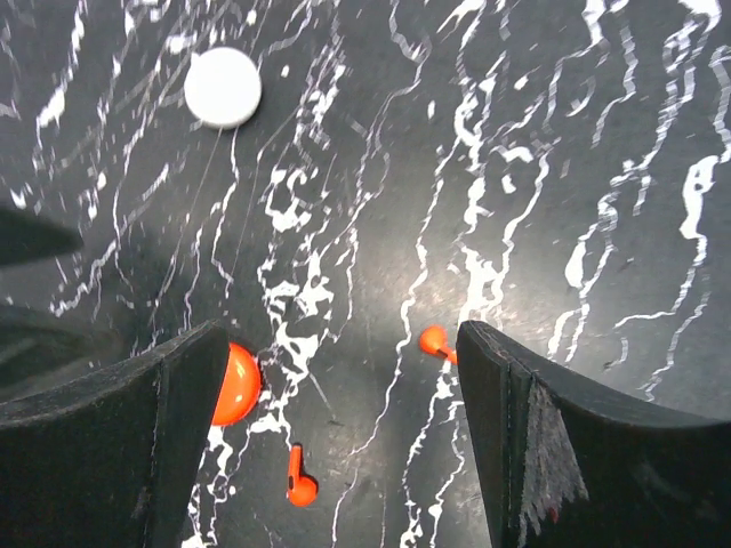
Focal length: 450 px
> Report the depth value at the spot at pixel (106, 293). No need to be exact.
30 centimeters.
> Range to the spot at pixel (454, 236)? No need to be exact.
28 centimeters.
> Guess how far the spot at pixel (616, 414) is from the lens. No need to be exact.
7 centimeters.
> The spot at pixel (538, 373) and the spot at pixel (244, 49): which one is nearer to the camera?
The spot at pixel (538, 373).
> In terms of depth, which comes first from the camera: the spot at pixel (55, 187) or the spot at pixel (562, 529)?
The spot at pixel (562, 529).
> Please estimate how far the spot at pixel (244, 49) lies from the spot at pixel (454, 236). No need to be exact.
19 centimeters.
